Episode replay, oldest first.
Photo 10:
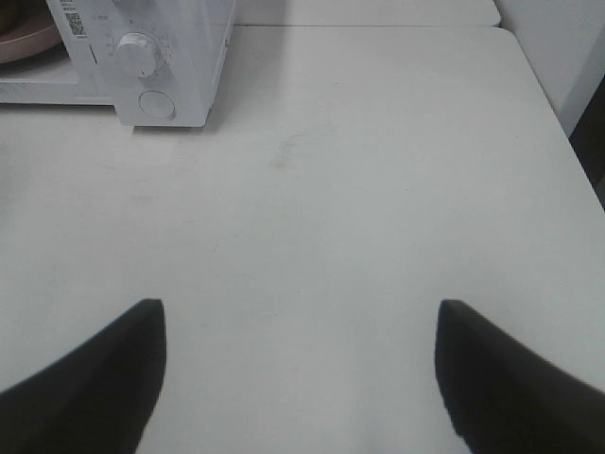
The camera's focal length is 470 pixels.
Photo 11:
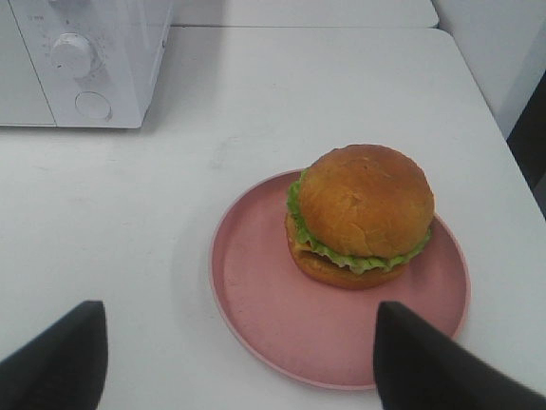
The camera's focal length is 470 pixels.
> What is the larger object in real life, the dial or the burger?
burger
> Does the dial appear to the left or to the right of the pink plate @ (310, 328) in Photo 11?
left
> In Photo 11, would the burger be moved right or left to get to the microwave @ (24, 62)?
left
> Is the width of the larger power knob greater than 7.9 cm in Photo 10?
nope
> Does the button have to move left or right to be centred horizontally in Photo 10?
right
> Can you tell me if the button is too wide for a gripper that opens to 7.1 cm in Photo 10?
nope
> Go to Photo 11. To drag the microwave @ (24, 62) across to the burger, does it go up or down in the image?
down
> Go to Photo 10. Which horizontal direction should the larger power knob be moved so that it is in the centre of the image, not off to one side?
right
